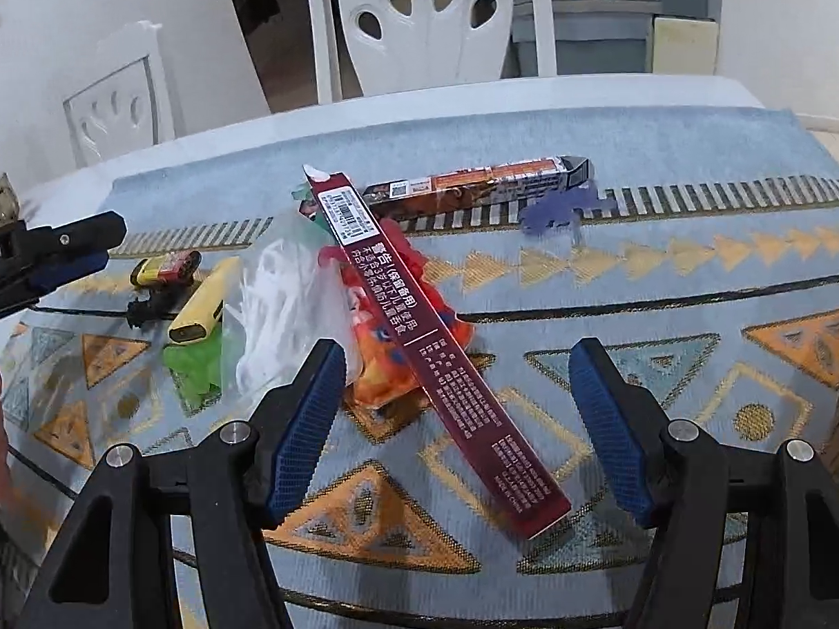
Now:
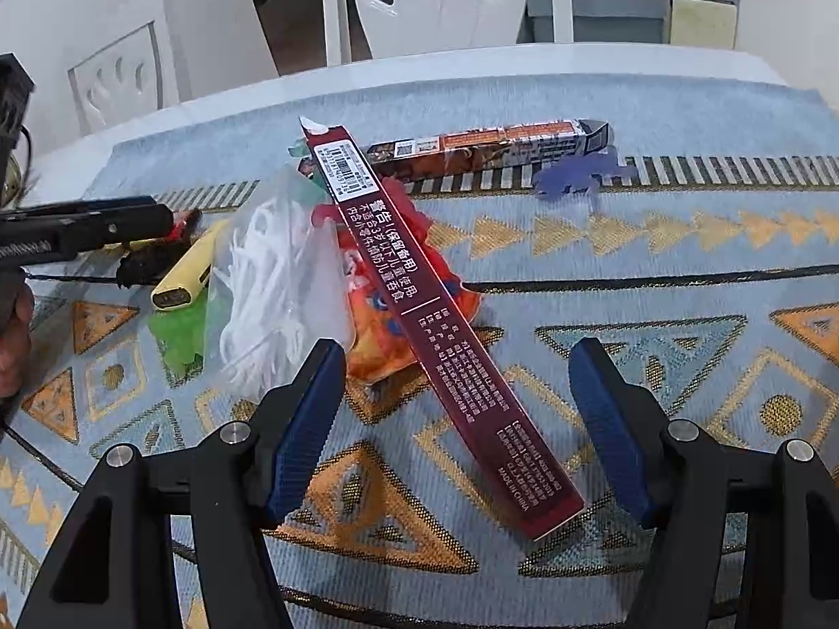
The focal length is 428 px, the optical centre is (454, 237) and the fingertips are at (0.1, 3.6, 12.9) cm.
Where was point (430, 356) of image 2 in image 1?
[430, 380]
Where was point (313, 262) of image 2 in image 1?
[320, 298]
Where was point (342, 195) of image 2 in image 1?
[346, 239]
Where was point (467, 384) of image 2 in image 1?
[464, 405]
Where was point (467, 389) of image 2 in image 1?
[464, 409]
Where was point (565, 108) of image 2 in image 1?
[548, 143]
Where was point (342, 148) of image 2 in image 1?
[343, 194]
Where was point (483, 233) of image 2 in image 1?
[473, 267]
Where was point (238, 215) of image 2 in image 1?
[246, 255]
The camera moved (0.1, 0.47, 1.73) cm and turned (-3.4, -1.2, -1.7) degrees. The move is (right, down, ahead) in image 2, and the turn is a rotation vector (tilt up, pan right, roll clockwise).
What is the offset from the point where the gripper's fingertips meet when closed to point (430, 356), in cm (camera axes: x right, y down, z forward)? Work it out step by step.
Match in image 1: (430, 380)
Lens distortion: small
Without the rotation = (430, 380) rotated by (3.4, 1.2, 1.7) degrees = (436, 352)
Shift in x = 436 - 430 = 6 px, too small to triangulate
Depth by eye ≈ 11.9 cm
Right of the camera = (x - centre x) · depth / focal length = (430 - 454) · 11.9 / 428 = -0.7 cm
Down from the camera = (y - centre y) · depth / focal length = (356 - 237) · 11.9 / 428 = 3.3 cm
Offset = (right, down, depth) - fingertips = (-0.7, 3.3, 11.9) - (0.1, 3.6, 12.9) = (-0.8, -0.3, -1.0) cm
Between the fingers? yes
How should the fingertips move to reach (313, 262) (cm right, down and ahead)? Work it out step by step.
Match in image 1: (320, 298)
Lens distortion: small
Without the rotation = (320, 298) rotated by (3.4, 1.2, 1.7) degrees = (329, 268)
Shift in x = 329 - 313 = 16 px
Pixels from centre = 329 - 454 = -125 px
Depth = (focal length · move right - pixels from centre · move ahead) / shift = (428 · 0.1 - (-125) · 1.73) / 16 = (42.8 - (-216.25)) / 16 = 259.05 / 16 = 16.2 cm
Right of the camera ≈ -5.5 cm
Down from the camera ≈ 1.0 cm
Offset = (right, down, depth) - fingertips = (-5.5, 1.0, 16.2) - (0.1, 3.6, 12.9) = (-5.6, -2.6, 3.3) cm
Between the fingers? no
